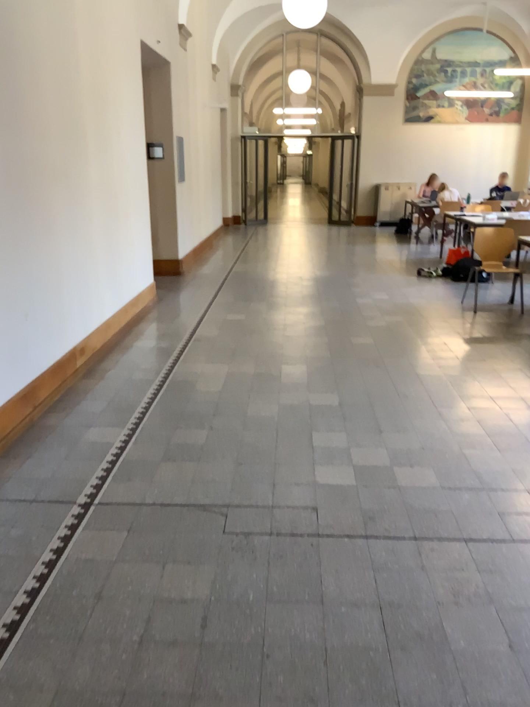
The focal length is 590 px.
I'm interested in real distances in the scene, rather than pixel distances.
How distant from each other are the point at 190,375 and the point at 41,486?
1634mm

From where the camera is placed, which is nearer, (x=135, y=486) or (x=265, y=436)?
(x=135, y=486)

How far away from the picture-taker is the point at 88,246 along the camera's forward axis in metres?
4.52

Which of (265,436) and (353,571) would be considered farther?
(265,436)

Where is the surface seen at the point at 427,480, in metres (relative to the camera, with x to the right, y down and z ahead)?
(0.80, 0.66, 2.90)

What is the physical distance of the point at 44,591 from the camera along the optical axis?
2146 mm

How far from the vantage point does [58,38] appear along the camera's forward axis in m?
3.90

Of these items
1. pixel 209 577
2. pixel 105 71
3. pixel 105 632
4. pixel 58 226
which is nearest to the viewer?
pixel 105 632

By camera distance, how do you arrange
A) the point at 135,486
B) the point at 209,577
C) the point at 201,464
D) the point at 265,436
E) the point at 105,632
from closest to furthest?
the point at 105,632 < the point at 209,577 < the point at 135,486 < the point at 201,464 < the point at 265,436

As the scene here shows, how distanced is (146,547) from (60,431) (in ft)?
4.25

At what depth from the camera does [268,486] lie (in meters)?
2.87

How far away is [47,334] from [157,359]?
3.42ft

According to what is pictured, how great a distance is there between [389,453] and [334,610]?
4.12 feet

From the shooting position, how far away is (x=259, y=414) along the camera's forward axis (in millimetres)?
3703

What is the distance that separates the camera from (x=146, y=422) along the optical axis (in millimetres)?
3553

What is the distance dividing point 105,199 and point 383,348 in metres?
2.64

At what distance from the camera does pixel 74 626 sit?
198 cm

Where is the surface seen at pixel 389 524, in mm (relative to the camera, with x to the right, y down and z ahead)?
(539, 770, 2551)

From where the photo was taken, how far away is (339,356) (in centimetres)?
475

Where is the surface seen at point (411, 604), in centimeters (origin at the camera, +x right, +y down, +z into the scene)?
(52, 91, 209)

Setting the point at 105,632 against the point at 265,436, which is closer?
the point at 105,632

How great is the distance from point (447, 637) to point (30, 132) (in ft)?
10.9

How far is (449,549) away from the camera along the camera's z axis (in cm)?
239
